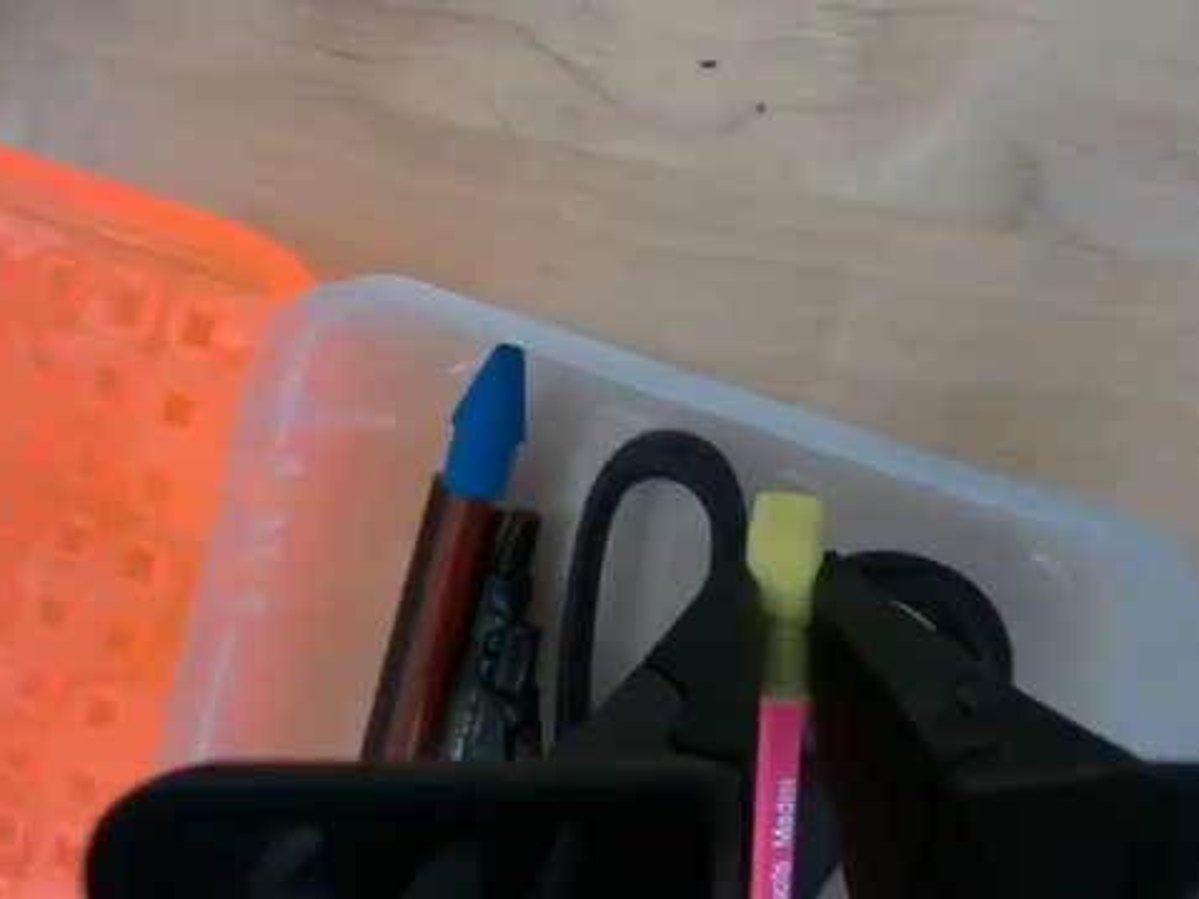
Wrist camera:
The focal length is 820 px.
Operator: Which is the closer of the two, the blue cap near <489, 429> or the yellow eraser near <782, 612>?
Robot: the yellow eraser
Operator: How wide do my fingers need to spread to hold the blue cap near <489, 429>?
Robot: 1.2 centimetres
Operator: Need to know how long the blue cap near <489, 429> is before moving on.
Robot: 2.7 centimetres
